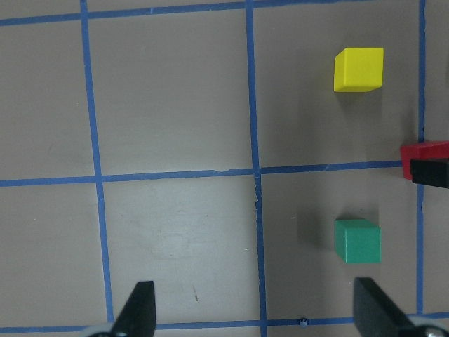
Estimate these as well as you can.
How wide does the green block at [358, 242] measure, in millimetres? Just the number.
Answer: 61
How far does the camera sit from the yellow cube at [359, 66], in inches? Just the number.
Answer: 16.6
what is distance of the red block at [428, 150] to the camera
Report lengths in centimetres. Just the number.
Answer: 42.6
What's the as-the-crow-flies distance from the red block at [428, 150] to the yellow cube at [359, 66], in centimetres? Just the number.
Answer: 14.3
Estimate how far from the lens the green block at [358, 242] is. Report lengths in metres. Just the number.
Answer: 0.439
